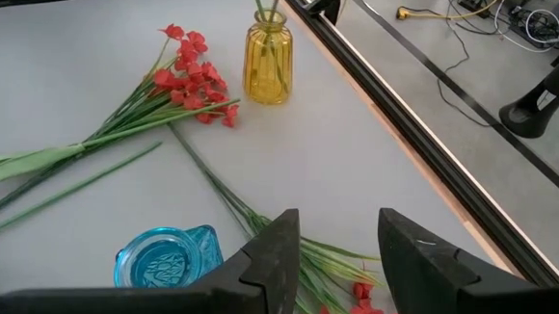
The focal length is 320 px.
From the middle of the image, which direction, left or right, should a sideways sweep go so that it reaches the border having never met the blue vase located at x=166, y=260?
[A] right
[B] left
A
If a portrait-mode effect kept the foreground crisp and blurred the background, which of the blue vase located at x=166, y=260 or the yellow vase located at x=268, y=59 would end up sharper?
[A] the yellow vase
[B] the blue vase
B
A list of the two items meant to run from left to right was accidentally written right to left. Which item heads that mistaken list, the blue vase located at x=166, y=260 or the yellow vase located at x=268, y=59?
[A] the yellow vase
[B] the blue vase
A
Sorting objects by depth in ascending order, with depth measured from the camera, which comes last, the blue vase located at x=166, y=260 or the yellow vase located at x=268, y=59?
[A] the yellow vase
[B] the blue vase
A
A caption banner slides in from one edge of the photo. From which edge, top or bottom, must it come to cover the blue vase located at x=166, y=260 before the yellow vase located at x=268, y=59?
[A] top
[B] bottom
B
